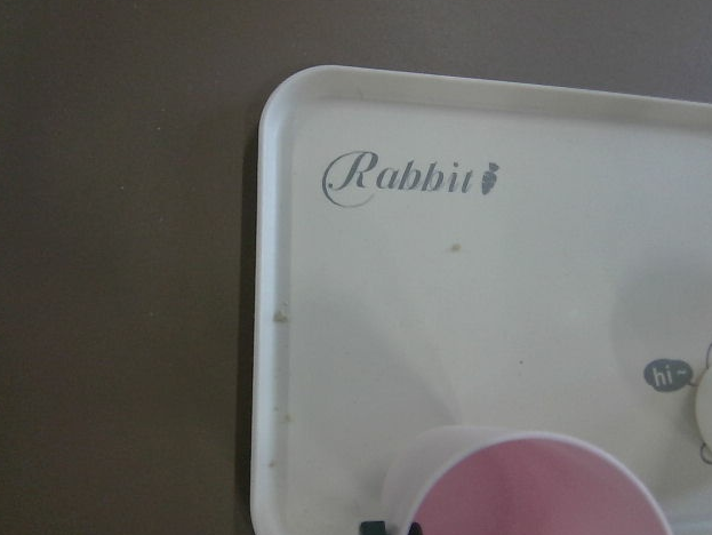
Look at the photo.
The image puts the tray at (362, 335) at a depth of 23.7 centimetres.
The depth of the pink cup at (536, 496) is 21.6 centimetres.
Measured from the camera, pixel (375, 225) is 24.7 centimetres away.
From where the picture was taken, pixel (646, 357) is about 26.3 centimetres away.
Depth-wise, of pixel (513, 246) and pixel (335, 487), the nearer is pixel (335, 487).
